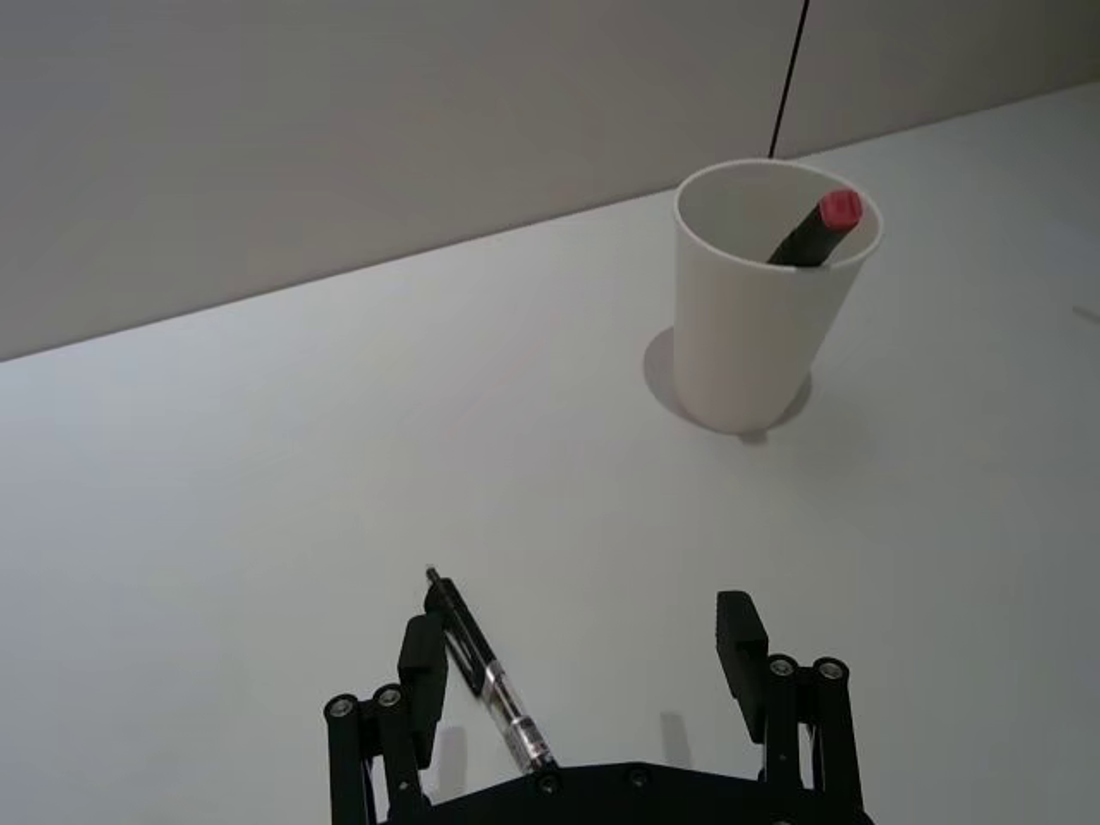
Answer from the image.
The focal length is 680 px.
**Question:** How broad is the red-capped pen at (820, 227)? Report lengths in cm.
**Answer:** 1.5 cm

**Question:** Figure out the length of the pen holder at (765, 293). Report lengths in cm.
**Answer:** 12.2 cm

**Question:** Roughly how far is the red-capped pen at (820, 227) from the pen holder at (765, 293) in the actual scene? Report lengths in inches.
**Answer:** 1.4 in

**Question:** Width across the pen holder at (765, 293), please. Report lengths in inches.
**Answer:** 2.8 in

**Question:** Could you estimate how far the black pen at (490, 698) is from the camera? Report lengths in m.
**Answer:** 0.255 m

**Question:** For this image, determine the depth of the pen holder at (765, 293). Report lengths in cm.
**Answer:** 26.6 cm

